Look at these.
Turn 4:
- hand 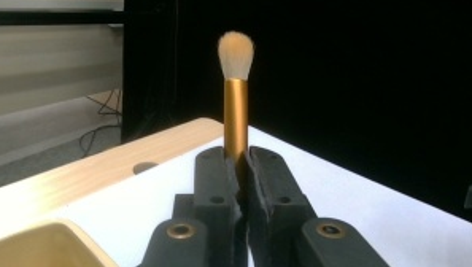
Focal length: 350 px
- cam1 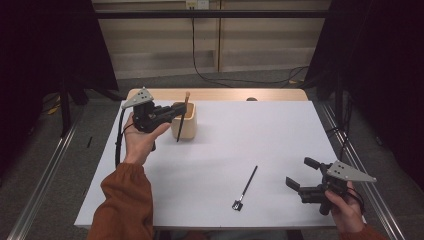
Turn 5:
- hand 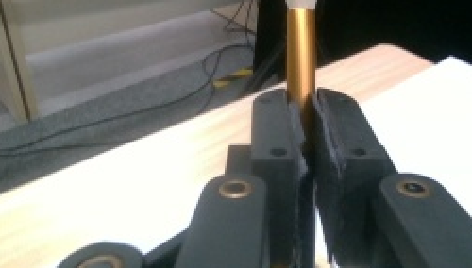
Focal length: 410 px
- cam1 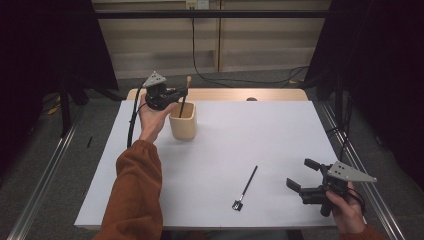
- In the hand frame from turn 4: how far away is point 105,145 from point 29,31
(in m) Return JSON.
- {"result_m": 0.70}
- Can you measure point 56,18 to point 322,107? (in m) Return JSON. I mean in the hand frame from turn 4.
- {"result_m": 0.93}
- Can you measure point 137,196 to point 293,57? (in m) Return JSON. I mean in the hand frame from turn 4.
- {"result_m": 1.02}
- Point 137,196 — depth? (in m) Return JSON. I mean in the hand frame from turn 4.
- {"result_m": 0.42}
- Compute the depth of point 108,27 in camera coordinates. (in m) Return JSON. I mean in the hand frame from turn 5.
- {"result_m": 1.45}
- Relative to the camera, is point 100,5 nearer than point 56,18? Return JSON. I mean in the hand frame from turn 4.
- {"result": false}
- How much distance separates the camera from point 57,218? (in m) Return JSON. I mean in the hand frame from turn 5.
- {"result_m": 0.32}
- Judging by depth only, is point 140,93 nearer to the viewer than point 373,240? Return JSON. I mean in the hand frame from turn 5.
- {"result": false}
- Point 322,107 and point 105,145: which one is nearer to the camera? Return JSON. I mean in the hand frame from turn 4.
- {"result": "point 322,107"}
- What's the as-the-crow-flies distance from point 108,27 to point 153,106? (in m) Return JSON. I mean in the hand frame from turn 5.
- {"result_m": 0.34}
